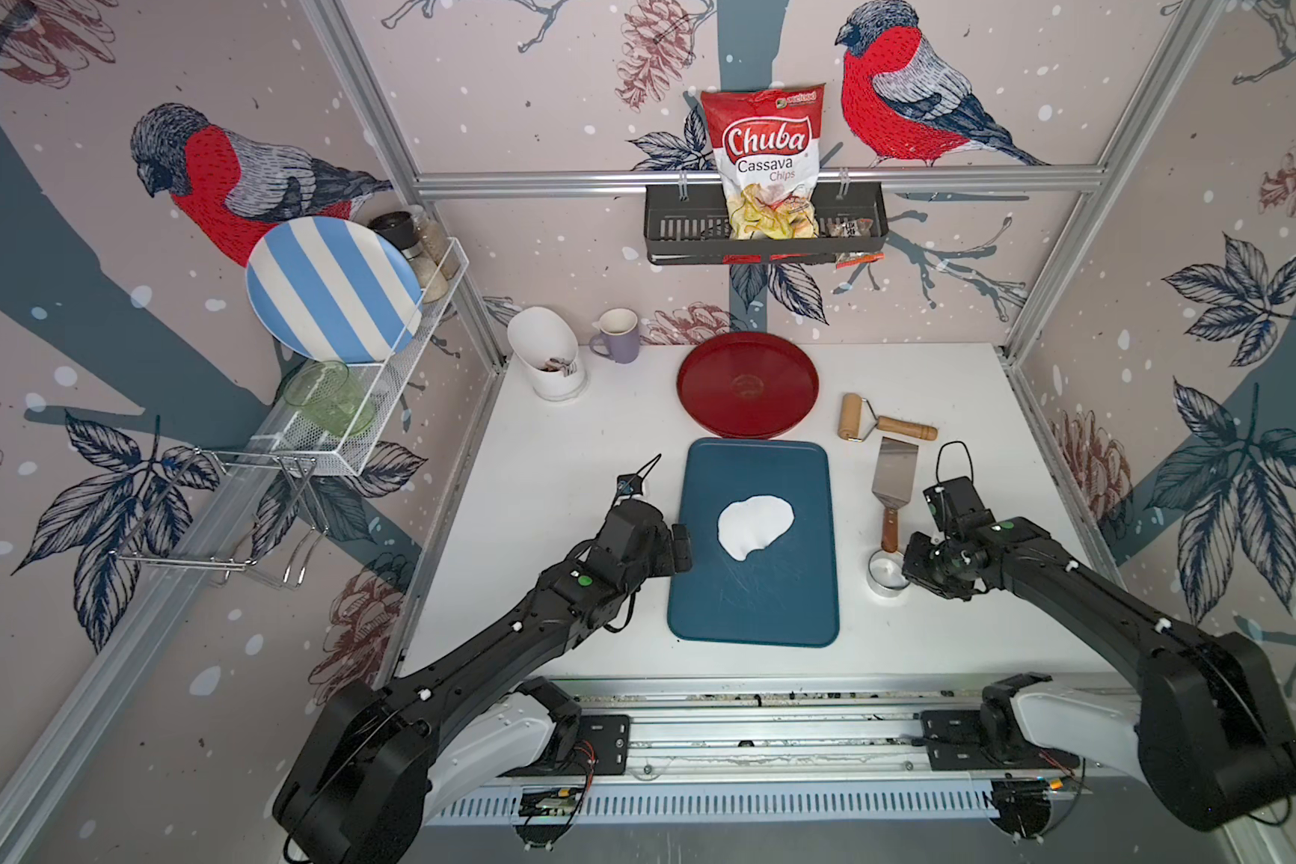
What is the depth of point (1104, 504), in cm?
99.6
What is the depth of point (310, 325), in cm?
71.8
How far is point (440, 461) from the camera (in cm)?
108.0
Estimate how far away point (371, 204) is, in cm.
87.6
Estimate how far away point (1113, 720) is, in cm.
51.3
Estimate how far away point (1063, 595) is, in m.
0.535
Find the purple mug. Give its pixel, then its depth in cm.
(618, 338), 116.4 cm
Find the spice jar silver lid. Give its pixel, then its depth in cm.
(434, 241), 86.9 cm
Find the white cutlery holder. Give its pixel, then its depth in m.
(545, 339), 1.099 m
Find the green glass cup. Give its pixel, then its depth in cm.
(326, 391), 71.9 cm
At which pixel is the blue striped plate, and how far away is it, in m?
(339, 290), 0.748 m
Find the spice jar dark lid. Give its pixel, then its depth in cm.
(402, 230), 80.2 cm
